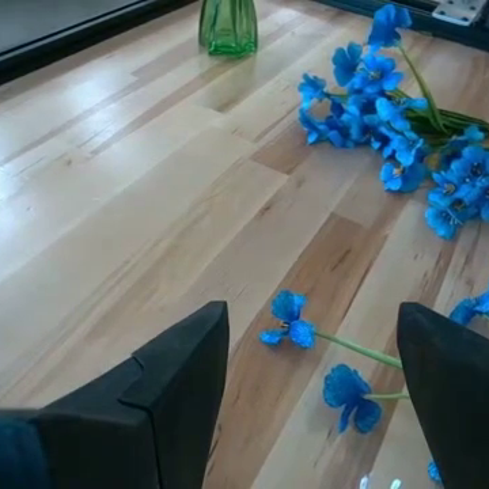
Does the green vase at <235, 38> fall short of being as far from the camera as the blue-blossomed flower at <347, 387>?
no
If this photo were rotated 90 degrees counterclockwise, would the blue-blossomed flower at <347, 387> end up below or above the green vase?
above
If I tell someone standing where the camera is to look left of the blue-blossomed flower at <347, 387> to find the green vase, is that correct advice?
yes
If the true camera distance of the blue-blossomed flower at <347, 387> were mistakenly recorded as the distance of the green vase, would the recorded value for the green vase be too low or too high?
too low
